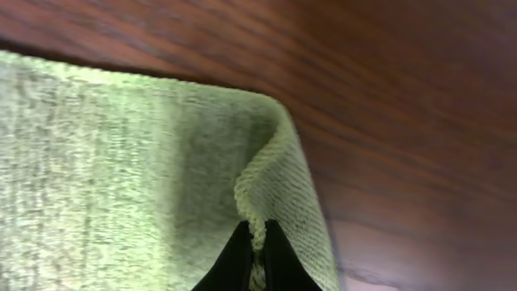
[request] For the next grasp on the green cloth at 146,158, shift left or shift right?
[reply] Left for the green cloth at 146,158.
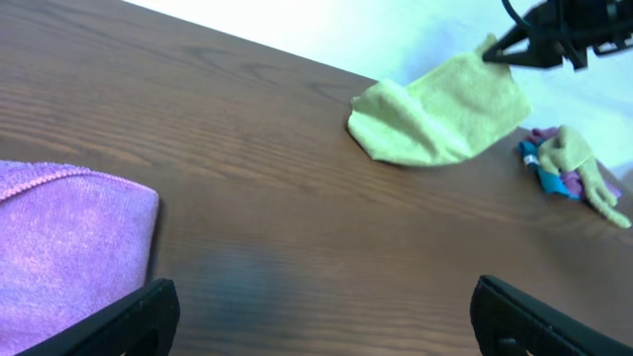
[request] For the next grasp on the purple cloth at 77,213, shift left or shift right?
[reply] Left for the purple cloth at 77,213.
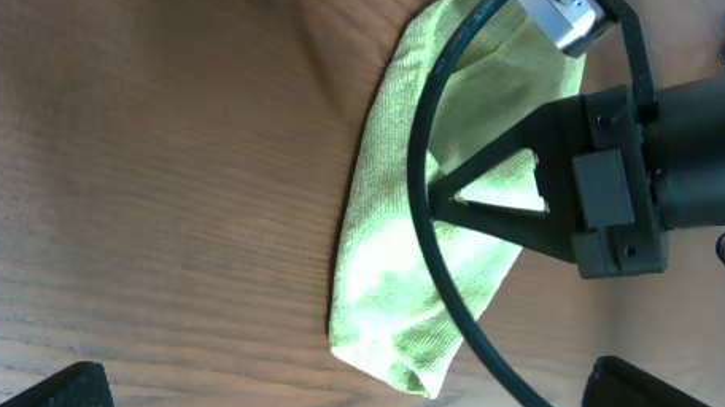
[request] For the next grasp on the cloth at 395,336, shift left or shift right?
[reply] Right for the cloth at 395,336.
